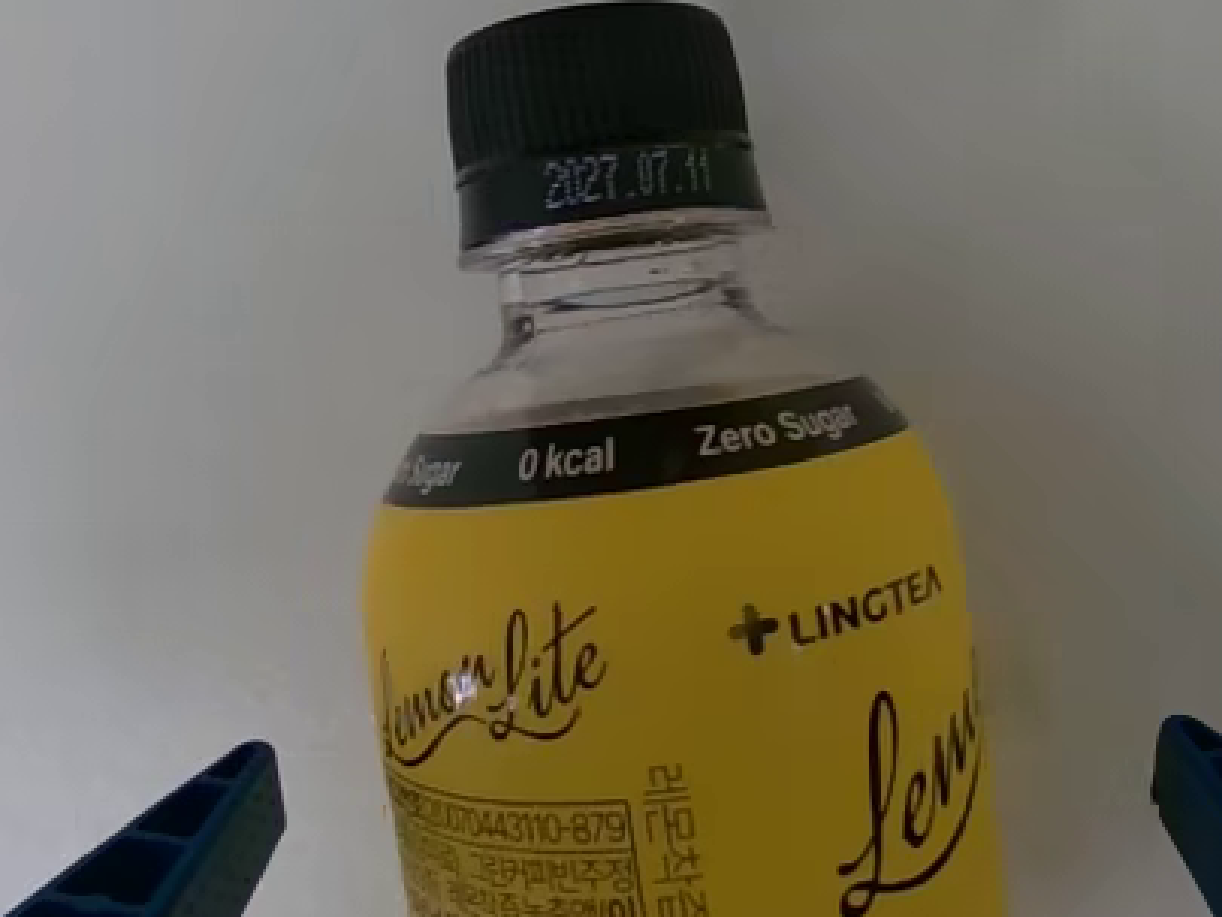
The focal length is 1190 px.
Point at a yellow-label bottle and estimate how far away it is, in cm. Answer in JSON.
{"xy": [710, 870], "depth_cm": 9.9}
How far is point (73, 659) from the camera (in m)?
0.180
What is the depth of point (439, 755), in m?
0.105
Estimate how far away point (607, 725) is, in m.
0.098
